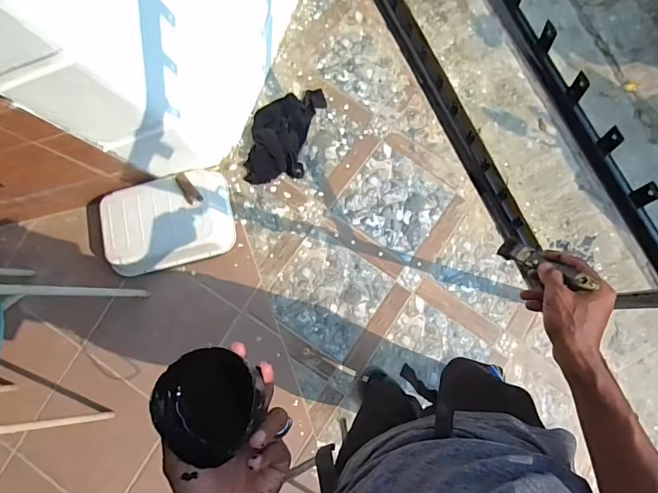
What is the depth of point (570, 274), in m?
0.514
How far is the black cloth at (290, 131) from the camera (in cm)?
140.0
